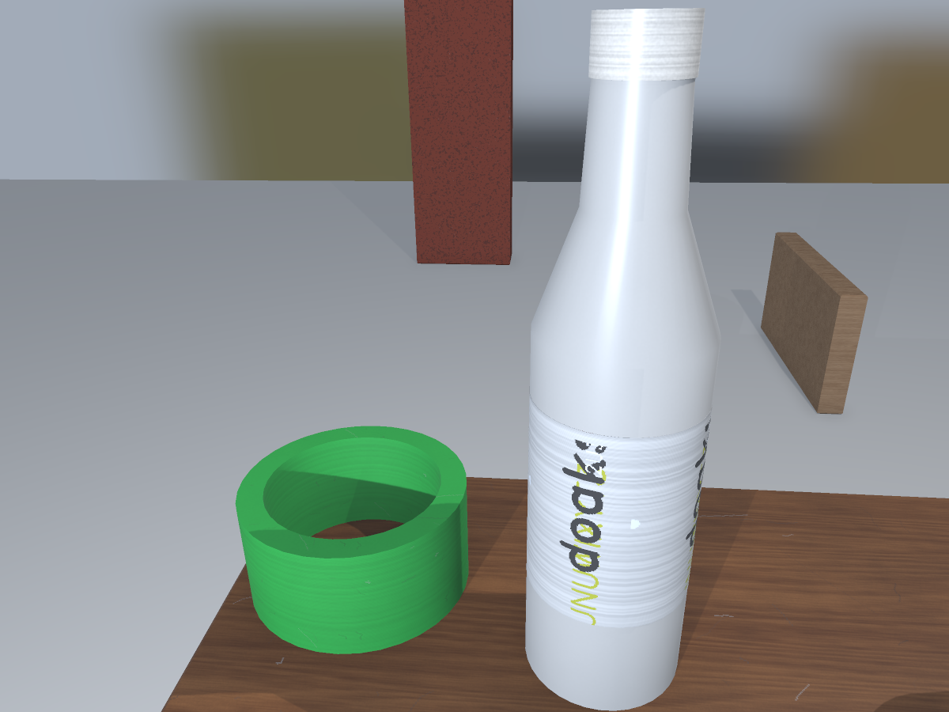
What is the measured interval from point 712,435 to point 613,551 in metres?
1.629

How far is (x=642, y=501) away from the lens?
0.751 ft

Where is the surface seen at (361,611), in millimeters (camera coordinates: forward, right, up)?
(285, -44, -99)

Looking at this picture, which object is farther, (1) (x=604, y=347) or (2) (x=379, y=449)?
(2) (x=379, y=449)

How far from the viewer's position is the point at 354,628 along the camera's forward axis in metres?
0.288

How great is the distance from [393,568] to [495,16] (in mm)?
2698

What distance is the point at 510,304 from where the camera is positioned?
2.603 metres

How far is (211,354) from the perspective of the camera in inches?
88.82

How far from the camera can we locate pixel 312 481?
13.81 inches

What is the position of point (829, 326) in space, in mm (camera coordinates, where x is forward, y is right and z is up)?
(1787, 865, 72)

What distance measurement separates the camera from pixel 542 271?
2.939 metres

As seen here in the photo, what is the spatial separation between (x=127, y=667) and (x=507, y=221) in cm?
217.3

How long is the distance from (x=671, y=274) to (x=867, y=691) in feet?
0.605

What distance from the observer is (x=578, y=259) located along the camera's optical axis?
8.50 inches

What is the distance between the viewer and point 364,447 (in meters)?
0.354

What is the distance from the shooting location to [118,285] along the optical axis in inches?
112.97

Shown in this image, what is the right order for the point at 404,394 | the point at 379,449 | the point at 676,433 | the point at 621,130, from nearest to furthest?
the point at 621,130 < the point at 676,433 < the point at 379,449 < the point at 404,394

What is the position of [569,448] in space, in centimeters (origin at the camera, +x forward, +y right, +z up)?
(22.8, 3.0, -2.9)

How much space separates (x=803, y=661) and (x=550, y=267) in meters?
2.757

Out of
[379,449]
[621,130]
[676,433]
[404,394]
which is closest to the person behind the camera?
[621,130]

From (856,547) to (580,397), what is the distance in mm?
211

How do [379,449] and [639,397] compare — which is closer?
[639,397]
